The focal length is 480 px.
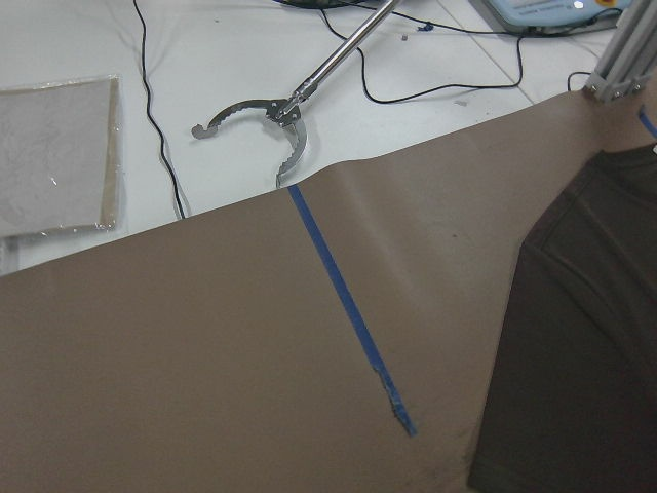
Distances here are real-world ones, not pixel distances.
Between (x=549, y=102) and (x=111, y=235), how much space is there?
53.7cm

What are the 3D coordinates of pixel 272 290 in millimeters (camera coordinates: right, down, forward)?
(-50, 36, 421)

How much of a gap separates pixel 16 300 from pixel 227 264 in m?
0.18

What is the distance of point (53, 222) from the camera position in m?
0.56

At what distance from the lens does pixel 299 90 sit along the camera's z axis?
660 mm

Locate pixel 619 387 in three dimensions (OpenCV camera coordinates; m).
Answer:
(0.233, 0.111, 0.382)

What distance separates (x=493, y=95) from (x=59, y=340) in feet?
2.12

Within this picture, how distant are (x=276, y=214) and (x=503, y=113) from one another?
1.364 ft

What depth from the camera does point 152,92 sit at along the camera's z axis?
69.5 centimetres

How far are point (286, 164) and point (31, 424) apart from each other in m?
0.39

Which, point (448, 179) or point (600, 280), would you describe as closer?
point (600, 280)

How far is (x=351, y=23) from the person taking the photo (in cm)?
79.7

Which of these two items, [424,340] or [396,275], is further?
[396,275]

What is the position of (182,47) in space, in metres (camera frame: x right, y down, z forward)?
(-0.231, -0.317, 0.751)

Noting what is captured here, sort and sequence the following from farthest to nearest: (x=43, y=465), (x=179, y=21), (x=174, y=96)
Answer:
(x=179, y=21) > (x=174, y=96) > (x=43, y=465)

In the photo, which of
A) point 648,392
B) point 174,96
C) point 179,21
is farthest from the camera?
point 179,21

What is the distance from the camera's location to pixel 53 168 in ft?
1.98

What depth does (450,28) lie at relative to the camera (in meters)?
0.80

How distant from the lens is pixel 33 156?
0.61 m

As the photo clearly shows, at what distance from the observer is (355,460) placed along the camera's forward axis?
34.9cm

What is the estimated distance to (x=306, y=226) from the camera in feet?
1.50

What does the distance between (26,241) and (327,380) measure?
16.19 inches

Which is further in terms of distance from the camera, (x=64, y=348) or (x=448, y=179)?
(x=448, y=179)
